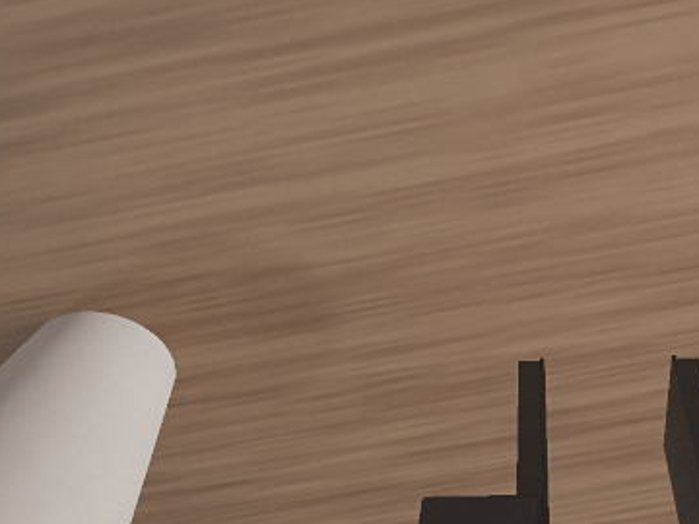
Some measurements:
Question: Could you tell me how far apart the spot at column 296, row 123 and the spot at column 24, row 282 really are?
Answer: 10.7 cm

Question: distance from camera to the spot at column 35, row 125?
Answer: 23.0 cm

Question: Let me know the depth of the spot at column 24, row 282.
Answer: 26.5 cm

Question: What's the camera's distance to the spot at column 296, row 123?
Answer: 21.8 cm

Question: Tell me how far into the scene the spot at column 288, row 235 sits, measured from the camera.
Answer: 24.1 cm

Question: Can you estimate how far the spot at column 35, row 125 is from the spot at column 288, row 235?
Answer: 7.6 cm

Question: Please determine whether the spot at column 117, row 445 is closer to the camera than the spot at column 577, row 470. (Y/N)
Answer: Y

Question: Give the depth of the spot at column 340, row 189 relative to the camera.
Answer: 22.9 cm

